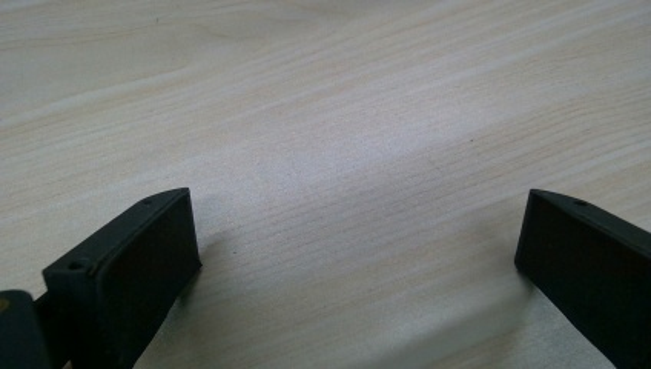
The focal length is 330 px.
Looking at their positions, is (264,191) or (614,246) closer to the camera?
(614,246)

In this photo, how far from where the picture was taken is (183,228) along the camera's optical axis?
0.251 feet

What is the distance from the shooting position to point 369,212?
0.368ft

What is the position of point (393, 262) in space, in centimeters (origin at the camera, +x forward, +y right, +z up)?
(10.6, 2.2, -2.5)

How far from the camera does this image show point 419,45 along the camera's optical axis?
140mm

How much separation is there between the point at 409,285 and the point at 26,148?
5.65 inches

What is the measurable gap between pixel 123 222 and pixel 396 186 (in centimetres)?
8.2

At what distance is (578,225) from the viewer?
0.07 meters

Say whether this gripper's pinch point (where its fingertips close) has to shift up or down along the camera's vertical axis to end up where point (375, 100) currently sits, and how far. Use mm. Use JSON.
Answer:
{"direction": "up", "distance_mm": 40}

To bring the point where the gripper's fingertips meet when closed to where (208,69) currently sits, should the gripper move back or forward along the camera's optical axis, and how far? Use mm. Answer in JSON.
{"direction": "forward", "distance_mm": 22}

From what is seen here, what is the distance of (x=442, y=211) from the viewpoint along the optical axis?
0.11 meters

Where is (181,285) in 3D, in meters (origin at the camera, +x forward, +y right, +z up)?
(0.076, -0.033, -0.023)

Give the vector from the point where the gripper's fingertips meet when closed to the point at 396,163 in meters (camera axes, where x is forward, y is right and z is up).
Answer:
(0.004, 0.015, 0.015)

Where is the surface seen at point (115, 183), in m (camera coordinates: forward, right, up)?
(0.116, -0.073, 0.000)

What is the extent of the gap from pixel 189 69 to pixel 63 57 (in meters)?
0.06

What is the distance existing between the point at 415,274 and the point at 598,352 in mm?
50

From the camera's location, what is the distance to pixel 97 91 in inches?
5.18

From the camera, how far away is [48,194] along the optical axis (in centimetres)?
11.4

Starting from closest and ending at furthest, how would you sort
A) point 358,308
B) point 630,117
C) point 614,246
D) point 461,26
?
point 614,246
point 358,308
point 630,117
point 461,26

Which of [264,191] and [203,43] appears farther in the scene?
[203,43]

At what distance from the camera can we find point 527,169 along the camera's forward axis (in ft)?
0.38

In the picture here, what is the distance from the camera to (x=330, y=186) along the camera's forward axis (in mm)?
115

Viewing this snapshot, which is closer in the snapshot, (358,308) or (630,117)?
(358,308)

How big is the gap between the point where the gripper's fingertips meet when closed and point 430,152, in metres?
0.03

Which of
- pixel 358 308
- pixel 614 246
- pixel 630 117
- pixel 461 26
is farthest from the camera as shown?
pixel 461 26

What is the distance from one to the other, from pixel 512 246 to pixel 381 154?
0.05 meters

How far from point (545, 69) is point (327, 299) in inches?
4.86
